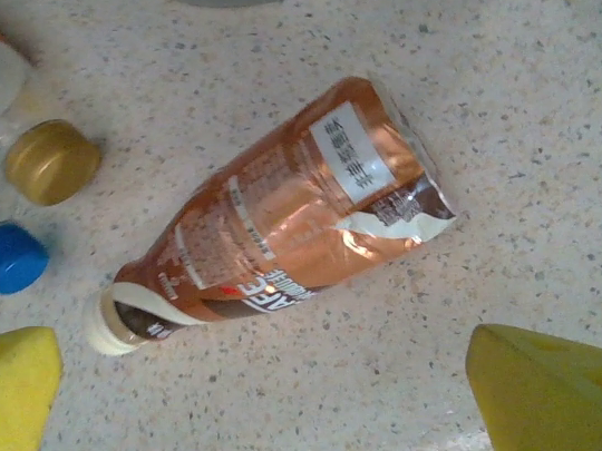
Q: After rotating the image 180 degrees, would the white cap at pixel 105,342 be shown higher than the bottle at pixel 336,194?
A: yes
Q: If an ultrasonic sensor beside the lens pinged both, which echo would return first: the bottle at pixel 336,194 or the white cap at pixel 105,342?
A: the bottle
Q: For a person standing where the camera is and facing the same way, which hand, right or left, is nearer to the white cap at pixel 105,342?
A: left
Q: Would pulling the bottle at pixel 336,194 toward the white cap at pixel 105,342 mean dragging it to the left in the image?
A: yes
